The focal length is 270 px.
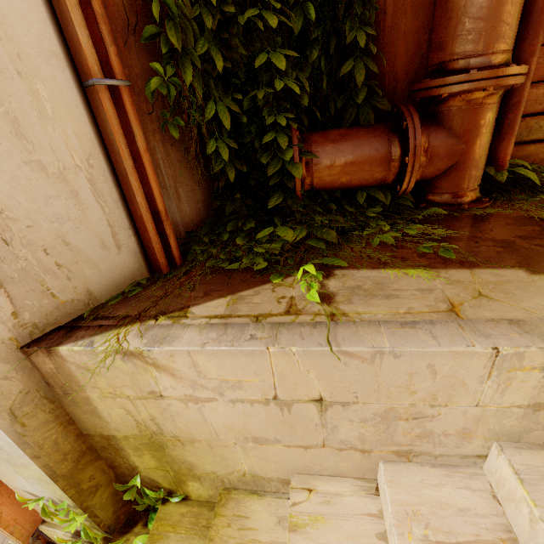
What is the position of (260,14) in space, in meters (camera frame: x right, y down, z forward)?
(-0.08, -1.71, 1.81)

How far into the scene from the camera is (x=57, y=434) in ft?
4.97

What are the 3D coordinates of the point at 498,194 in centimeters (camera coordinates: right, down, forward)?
(185, -64, 222)

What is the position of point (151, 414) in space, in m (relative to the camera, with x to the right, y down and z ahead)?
(-0.64, 0.76, 1.45)

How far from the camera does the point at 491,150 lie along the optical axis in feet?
7.70

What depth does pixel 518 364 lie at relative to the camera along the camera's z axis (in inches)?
38.9

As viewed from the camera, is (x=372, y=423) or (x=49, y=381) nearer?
(x=372, y=423)

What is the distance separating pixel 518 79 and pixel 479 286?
1589 millimetres

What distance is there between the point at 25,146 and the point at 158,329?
100cm

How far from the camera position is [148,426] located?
59.4 inches

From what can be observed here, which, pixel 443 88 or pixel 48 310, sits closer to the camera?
pixel 48 310

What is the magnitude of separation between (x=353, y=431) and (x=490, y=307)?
32.8 inches

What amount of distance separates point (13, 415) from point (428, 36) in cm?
380

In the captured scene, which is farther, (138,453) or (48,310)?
(138,453)

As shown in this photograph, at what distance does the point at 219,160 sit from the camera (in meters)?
2.04

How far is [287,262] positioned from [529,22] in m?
2.41

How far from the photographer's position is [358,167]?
2174 millimetres

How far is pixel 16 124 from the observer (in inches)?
46.3

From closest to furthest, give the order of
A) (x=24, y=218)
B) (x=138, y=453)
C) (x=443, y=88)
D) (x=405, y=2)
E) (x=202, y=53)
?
1. (x=24, y=218)
2. (x=138, y=453)
3. (x=202, y=53)
4. (x=443, y=88)
5. (x=405, y=2)

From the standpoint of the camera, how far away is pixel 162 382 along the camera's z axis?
1.30 meters

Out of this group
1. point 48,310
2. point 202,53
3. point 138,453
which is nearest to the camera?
point 48,310

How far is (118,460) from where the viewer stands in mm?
1754

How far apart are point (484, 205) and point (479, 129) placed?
1.89 ft
